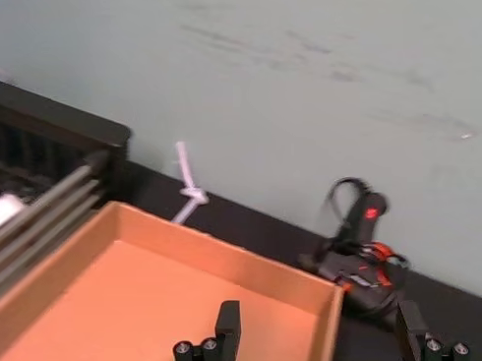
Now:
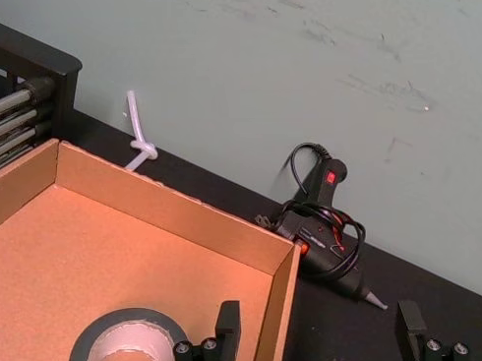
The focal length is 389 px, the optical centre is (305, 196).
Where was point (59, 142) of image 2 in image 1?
[117, 203]
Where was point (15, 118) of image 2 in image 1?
[78, 191]
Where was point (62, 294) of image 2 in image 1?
[126, 347]
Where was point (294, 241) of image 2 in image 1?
[336, 282]
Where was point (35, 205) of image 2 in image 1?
[102, 261]
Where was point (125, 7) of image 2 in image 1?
[168, 69]
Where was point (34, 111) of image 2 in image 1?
[95, 181]
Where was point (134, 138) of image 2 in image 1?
[184, 185]
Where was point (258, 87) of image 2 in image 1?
[294, 129]
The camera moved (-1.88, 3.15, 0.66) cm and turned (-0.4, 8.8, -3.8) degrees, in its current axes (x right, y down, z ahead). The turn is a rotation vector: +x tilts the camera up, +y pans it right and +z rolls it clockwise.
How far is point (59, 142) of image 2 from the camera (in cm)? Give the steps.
Match in image 1: (117, 203)
Lens distortion: small
With the camera's turn undone = (117, 203) rotated by (0.4, -8.8, 3.8) degrees = (37, 185)
Disparity in y = 185 - 142 = 43 px
Pixels from centre = 185 - 196 = -11 px
Depth = (focal length · move down - pixels from centre · move ahead) / disparity = (389 · 3.15 - (-11) · 0.66) / 43 = (1225.35 - (-7.26)) / 43 = 1232.61 / 43 = 28.7 cm
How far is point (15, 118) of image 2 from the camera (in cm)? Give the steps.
Match in image 1: (78, 191)
Lens distortion: small
With the camera's turn undone = (78, 191) rotated by (0.4, -8.8, 3.8) degrees = (-10, 169)
Disparity in y = 169 - 118 = 51 px
Pixels from centre = 169 - 196 = -27 px
Depth = (focal length · move down - pixels from centre · move ahead) / disparity = (389 · 3.15 - (-27) · 0.66) / 51 = (1225.35 - (-17.82)) / 51 = 1243.17 / 51 = 24.4 cm
